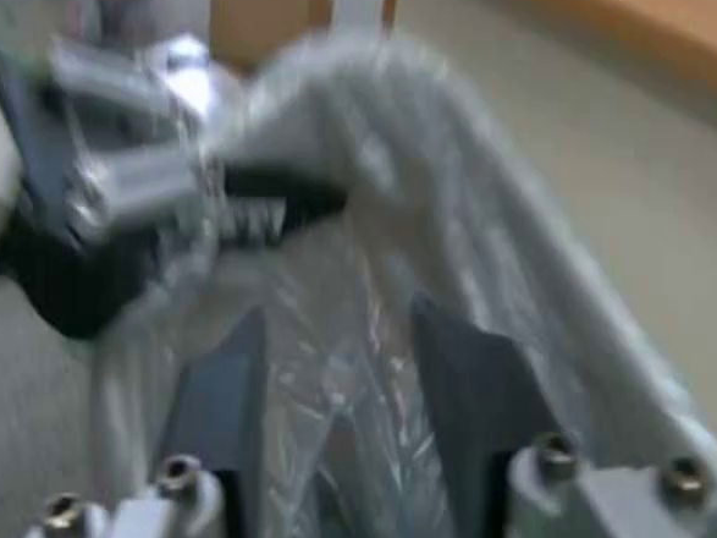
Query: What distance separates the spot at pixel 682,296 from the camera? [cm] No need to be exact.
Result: approximately 35cm
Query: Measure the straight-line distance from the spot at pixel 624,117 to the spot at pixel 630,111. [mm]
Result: approximately 4mm
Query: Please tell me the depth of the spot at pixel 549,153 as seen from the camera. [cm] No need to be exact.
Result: approximately 39cm
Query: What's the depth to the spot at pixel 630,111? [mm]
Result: approximately 344mm
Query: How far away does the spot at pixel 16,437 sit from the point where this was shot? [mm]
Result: approximately 608mm
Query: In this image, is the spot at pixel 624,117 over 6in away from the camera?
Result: yep
